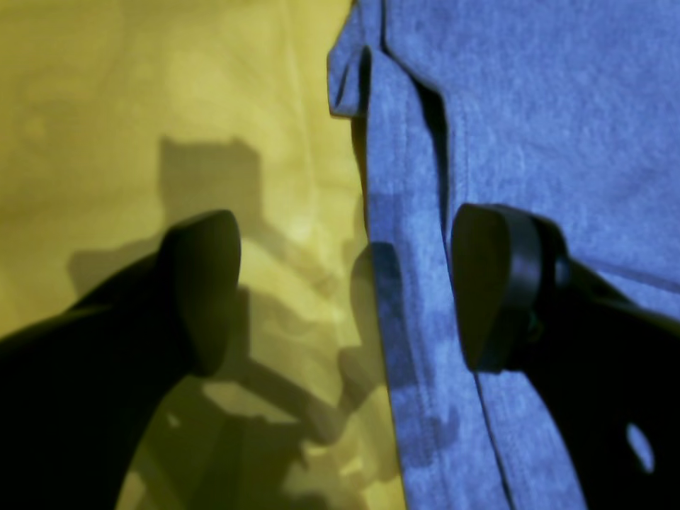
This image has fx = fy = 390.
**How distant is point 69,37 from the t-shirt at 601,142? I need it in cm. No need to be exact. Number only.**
26

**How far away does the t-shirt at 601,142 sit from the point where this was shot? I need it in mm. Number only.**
187

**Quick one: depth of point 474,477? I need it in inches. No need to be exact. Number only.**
6

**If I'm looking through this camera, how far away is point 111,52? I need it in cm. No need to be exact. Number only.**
18

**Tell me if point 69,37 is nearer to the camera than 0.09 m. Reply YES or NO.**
NO.

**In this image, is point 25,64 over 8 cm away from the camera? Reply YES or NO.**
YES.

